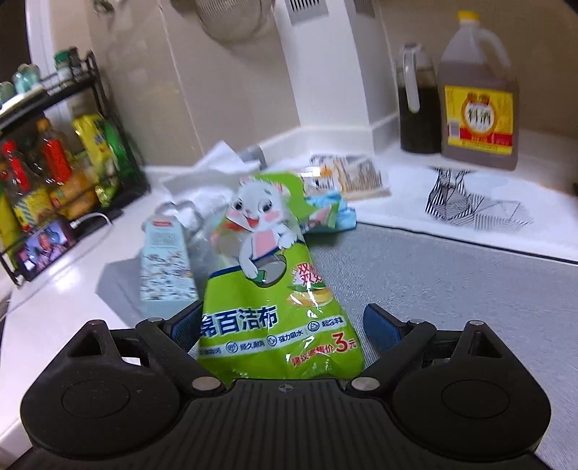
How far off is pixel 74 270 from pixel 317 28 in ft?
1.899

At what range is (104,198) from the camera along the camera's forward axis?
0.509 metres

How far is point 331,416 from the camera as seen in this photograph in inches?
1.86

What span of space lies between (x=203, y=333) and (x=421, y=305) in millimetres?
139

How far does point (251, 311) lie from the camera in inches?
4.85

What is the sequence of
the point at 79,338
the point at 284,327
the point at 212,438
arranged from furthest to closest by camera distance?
the point at 284,327
the point at 79,338
the point at 212,438

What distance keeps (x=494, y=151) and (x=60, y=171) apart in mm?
820

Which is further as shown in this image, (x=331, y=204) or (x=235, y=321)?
(x=331, y=204)

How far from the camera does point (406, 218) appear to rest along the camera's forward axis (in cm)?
25.0

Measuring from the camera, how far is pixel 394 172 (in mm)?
334

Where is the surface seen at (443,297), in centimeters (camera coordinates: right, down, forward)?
(10.8, 3.8, 16.6)

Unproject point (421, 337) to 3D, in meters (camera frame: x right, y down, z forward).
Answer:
(0.043, 0.031, 0.078)

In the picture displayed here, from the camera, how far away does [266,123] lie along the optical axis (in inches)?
17.94

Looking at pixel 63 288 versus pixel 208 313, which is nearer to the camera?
pixel 208 313

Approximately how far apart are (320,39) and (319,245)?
1.192ft

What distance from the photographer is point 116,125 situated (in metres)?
0.503

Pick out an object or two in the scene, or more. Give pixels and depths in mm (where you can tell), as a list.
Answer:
- striped wrapper (462,203): 246 mm
- light-blue carton (166,263)
- green packet (272,289): 130 mm
- cooking-wine jug (477,105): 292 mm
- crumpled white tissue (217,163): 362 mm
- dark bottle (415,108): 366 mm

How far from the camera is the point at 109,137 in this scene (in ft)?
1.585
